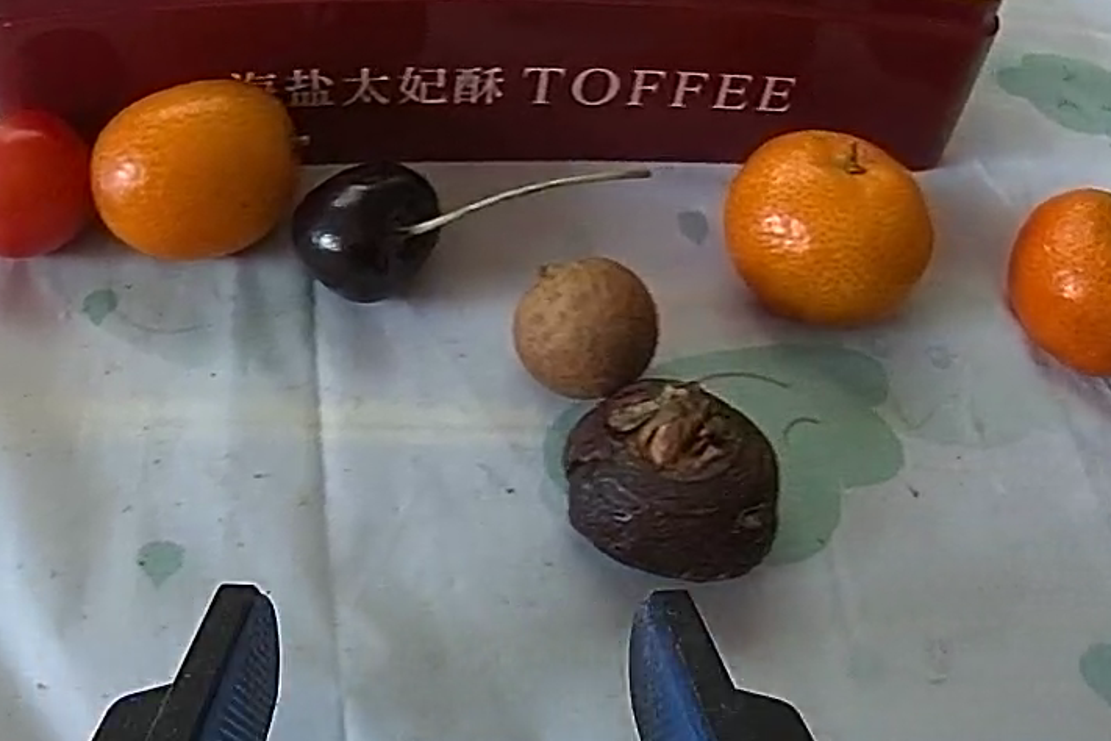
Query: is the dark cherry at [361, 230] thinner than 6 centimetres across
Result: yep
